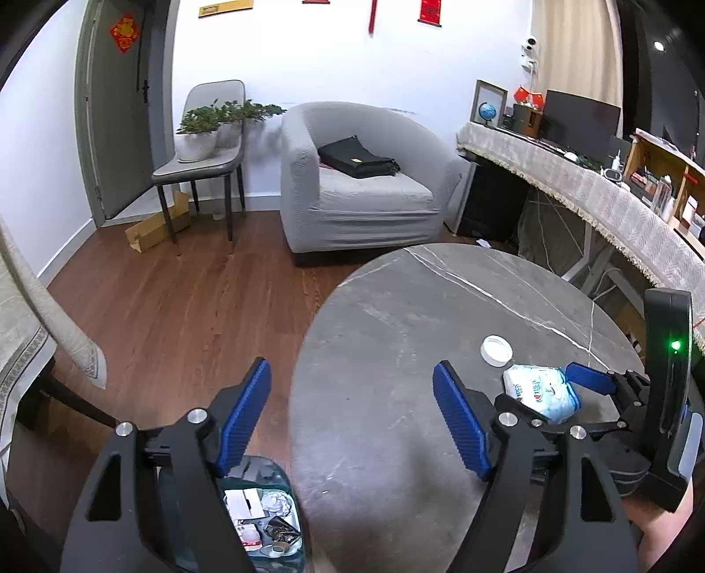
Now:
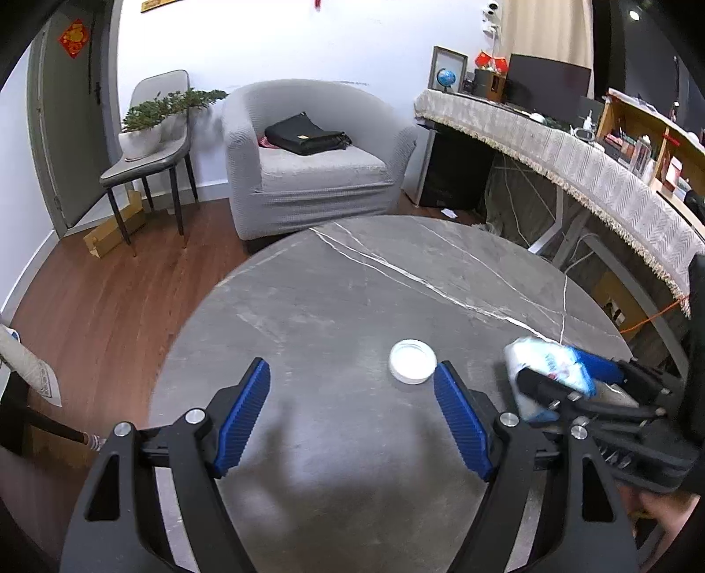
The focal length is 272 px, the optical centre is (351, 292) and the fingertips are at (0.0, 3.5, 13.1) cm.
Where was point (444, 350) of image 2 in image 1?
[514, 346]
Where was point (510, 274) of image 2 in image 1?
[552, 297]
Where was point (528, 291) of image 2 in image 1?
[566, 311]
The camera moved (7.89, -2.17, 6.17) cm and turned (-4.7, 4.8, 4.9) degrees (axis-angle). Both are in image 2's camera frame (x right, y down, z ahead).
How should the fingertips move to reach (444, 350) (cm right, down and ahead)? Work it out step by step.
Same point in image 1: (514, 346)
Lens distortion: too large to triangulate
Depth ≈ 19.2 cm
Right of the camera ≈ 7.0 cm
Down from the camera ≈ 4.4 cm
From the fingertips = (right, down, depth) - fingertips = (7.0, 4.4, 19.2) - (0.0, 3.5, 13.1) = (7.0, 0.9, 6.1) cm
Between the fingers? no
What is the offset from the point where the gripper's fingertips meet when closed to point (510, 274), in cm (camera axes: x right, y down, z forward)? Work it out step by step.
Same point in image 1: (552, 297)
Lens distortion: large, but it mostly cancels out here
With the camera's turn undone = (552, 297) rotated by (4.7, -4.8, -4.9) degrees = (518, 260)
Disparity in y = 260 - 274 = -14 px
Pixels from centre = 260 - 292 = -32 px
Depth = (focal length * move down - pixels from centre * move ahead) / disparity = (272 * (-2.17) - (-32) * 6.17) / (-14) = (-590.24 - (-197.44)) / (-14) = -392.8 / (-14) = 28.1 cm
Right of the camera ≈ 18.8 cm
Down from the camera ≈ -2.1 cm
From the fingertips = (right, down, depth) - fingertips = (18.8, -2.1, 28.1) - (0.0, 3.5, 13.1) = (18.8, -5.6, 15.0) cm
Between the fingers? no
